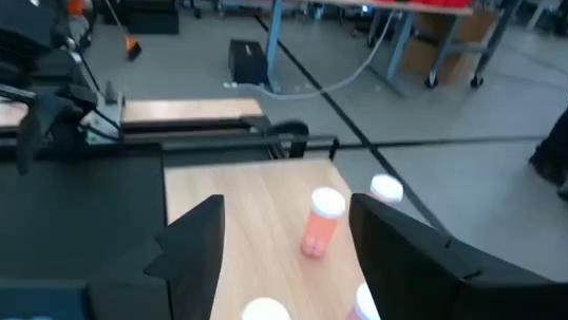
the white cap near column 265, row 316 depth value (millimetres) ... 188
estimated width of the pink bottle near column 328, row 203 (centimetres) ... 2.2
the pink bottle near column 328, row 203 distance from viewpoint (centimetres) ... 26.9
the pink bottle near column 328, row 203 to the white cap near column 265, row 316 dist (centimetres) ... 10.9
